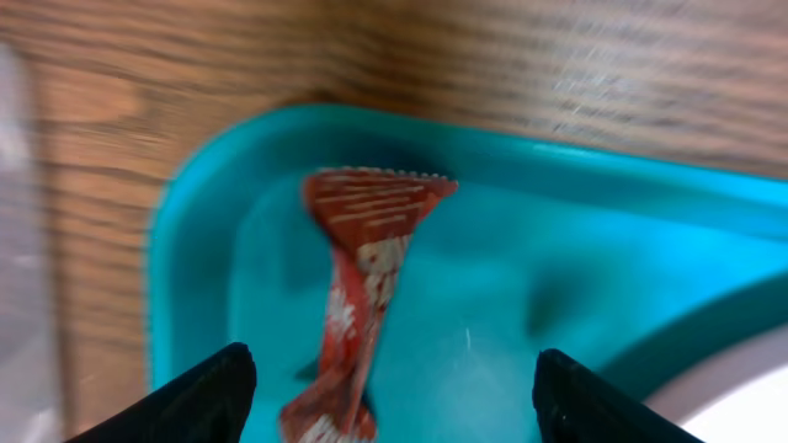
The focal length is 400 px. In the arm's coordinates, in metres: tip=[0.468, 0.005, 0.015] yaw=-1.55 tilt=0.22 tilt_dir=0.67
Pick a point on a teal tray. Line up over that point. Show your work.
Teal tray: pixel (600, 254)
Where the gripper would land: (400, 328)
Error right in the image ≈ 0.049 m
Error up in the image ≈ 0.025 m
Image right, in the arm's axes = (cos(yaw), sin(yaw)) = (cos(-1.55), sin(-1.55)) = (0.021, -1.000)
Image up, in the arm's axes = (-sin(yaw), cos(yaw)) = (1.000, 0.021)
Move = error right × image right + error up × image up = 0.049 × (0.021, -1.000) + 0.025 × (1.000, 0.021) = (0.026, -0.048) m
Target = tip + move = (0.468, 0.005) + (0.026, -0.048) = (0.494, -0.043) m
Distance to move = √(0.026² + (-0.048)²) = 0.055 m
Lined up before the move (within 0.02 m)? 0.055 ≥ 0.02, so no
